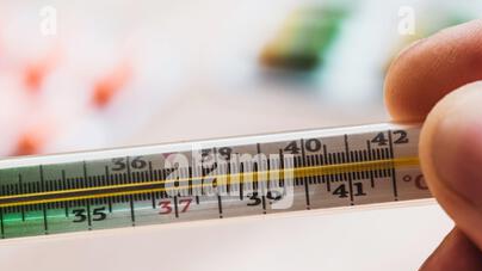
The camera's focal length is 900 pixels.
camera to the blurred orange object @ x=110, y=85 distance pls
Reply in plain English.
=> Measured from the camera, the blurred orange object @ x=110, y=85 is 0.18 m away.
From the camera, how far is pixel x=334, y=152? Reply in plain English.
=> Measured from the camera, pixel x=334, y=152 is 0.13 m away.
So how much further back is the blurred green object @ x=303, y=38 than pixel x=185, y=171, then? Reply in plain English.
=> From the camera, the blurred green object @ x=303, y=38 is more distant than pixel x=185, y=171 by 0.04 m.
